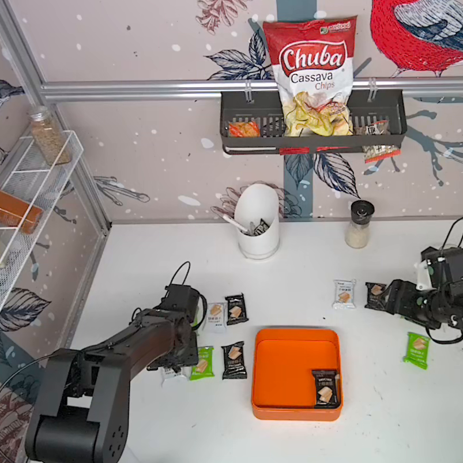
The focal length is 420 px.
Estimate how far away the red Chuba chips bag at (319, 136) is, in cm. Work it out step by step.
Real span ~ 14.6 cm
Edges: (285, 136), (353, 136)
Span in the image = 353 - 285 = 68 px
Distance = focal length * real span / span in the image = 420 * 14.6 / 68 = 90.2 cm
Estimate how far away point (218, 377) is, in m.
0.922
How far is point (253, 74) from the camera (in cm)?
96.2
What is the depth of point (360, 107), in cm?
95.1
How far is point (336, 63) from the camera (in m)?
0.833
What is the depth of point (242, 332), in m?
0.992
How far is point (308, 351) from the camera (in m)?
0.968
